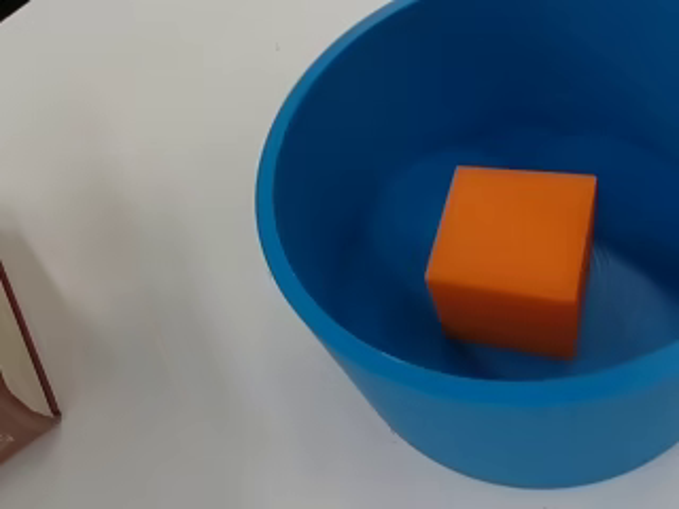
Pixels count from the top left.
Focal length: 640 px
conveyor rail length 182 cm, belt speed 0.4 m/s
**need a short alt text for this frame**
Orange block in a blue container

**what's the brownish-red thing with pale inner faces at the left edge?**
It looks like part of a book or box with a dark reddish-brown cover and a cream side, but it's mostly cut off.

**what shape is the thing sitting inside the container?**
It's roughly a cube.

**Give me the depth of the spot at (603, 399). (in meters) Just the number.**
0.163

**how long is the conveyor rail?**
The conveyor rail is 182 cm long.

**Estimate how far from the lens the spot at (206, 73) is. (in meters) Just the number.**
0.425

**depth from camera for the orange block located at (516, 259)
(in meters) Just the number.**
0.230

